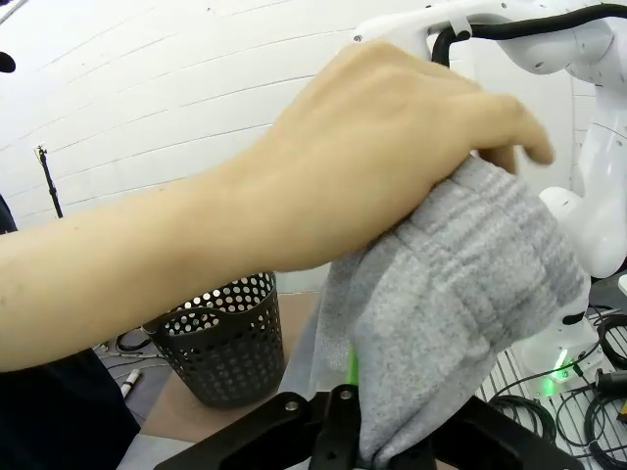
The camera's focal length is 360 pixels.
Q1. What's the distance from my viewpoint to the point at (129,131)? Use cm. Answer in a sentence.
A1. The point at (129,131) appears at a camera distance of 172.0 cm.

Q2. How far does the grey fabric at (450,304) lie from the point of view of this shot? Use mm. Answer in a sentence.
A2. The grey fabric at (450,304) has a depth from the camera of 82 mm.

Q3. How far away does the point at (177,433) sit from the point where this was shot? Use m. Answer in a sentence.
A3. The camera sees the point at (177,433) at a depth of 0.522 m.

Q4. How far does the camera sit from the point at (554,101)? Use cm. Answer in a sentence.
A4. From the viewpoint of this photo, the point at (554,101) is 141.5 cm away.

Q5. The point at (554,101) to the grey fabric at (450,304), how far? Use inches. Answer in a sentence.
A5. The point at (554,101) and the grey fabric at (450,304) sit about 76.3 in from each other.

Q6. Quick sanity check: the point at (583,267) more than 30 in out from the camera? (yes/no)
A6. No

